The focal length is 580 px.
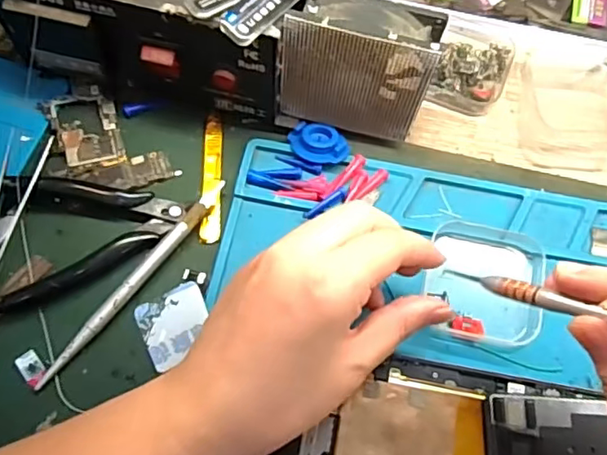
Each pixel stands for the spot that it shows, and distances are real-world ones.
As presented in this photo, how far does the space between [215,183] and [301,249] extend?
4.54 inches

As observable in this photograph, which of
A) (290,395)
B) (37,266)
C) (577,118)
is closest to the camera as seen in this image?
(290,395)

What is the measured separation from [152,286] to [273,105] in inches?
4.96

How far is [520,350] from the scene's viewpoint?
308mm

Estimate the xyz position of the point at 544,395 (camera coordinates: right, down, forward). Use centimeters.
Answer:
(12.2, 8.5, 29.2)

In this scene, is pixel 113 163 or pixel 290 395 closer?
pixel 290 395

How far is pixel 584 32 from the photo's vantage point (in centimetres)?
39.9

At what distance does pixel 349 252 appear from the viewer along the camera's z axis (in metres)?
0.243

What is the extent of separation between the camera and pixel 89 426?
24.2 centimetres

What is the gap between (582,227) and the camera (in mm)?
336

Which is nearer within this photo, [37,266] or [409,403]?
[409,403]

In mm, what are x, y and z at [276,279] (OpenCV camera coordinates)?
(-11, 22, 240)

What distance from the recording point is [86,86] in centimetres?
36.3

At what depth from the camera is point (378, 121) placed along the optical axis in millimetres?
341

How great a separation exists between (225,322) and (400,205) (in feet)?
0.451

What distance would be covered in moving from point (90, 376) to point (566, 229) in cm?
27.7

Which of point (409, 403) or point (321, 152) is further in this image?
point (321, 152)

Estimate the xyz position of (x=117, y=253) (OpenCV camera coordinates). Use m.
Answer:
(-0.104, 0.014, 0.322)

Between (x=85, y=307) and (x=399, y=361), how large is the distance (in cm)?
17.2

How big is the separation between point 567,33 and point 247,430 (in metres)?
0.328

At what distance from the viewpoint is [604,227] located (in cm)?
34.0

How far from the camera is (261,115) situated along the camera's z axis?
1.141ft

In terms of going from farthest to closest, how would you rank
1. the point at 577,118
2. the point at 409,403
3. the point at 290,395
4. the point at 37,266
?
the point at 577,118
the point at 37,266
the point at 409,403
the point at 290,395
